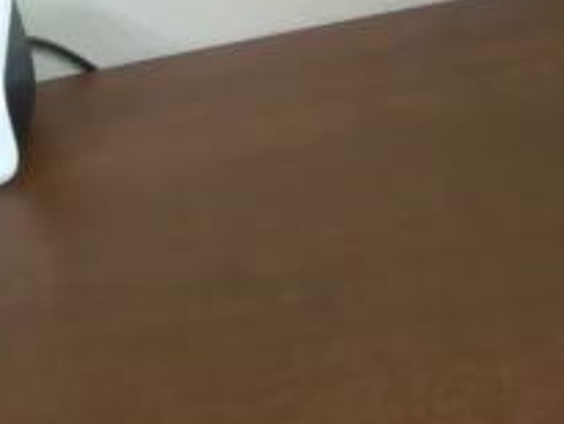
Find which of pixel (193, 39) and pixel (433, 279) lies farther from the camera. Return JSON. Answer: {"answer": "pixel (193, 39)"}
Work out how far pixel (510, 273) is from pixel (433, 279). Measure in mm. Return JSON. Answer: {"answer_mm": 31}
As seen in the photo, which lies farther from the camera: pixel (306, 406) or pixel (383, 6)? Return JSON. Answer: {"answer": "pixel (383, 6)"}
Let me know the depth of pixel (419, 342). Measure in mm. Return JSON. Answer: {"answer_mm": 355}
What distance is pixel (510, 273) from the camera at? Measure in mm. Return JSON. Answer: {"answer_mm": 382}
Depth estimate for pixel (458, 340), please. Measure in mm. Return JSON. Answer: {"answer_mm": 354}
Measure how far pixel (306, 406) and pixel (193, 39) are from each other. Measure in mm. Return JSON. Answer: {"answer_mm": 349}
